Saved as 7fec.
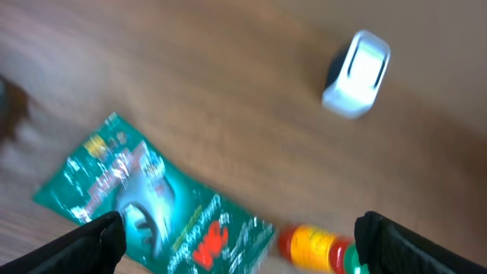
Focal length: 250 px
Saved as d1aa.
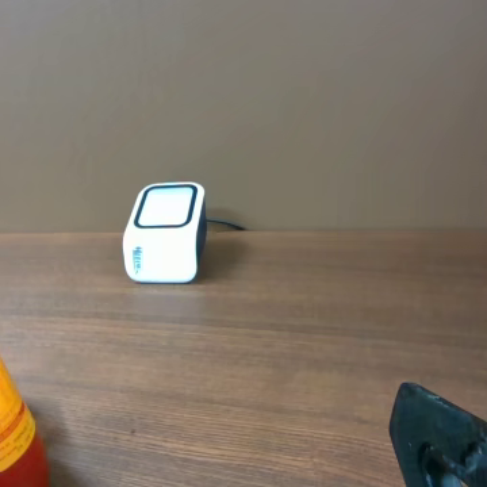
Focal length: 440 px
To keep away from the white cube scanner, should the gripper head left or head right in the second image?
right
